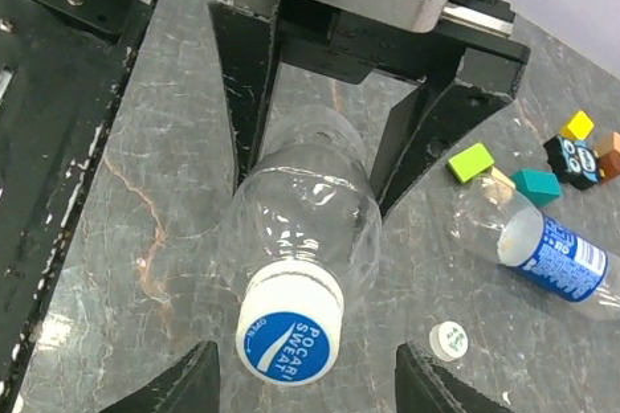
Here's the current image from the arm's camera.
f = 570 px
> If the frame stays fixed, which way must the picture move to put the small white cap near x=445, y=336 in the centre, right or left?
left
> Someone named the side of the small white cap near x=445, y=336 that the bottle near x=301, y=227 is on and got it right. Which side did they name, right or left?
left
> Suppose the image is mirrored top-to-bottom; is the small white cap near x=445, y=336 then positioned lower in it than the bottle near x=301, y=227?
no
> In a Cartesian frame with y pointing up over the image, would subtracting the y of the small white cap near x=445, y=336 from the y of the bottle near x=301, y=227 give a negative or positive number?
positive
